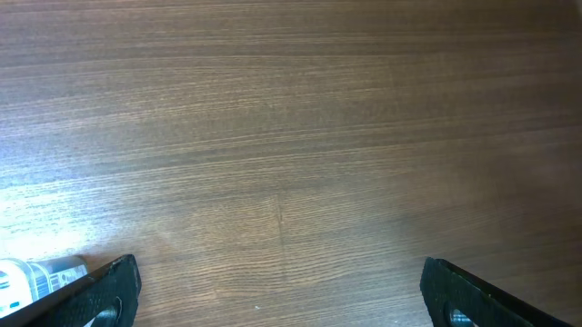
- What is the lateral distance, with direction, from the gripper tips to the container near (31, 280)? No need to be exact.
- That's 8 inches to the left.
- How far forward of the tool tip is the container near (31, 280), along the tool axis? No need to be exact.
- Close to 4 inches.
- In the gripper's own frame, where vertically is the container near (31, 280) compared with the gripper's line of pointing? No need to be exact.
- Should be 4 inches down.
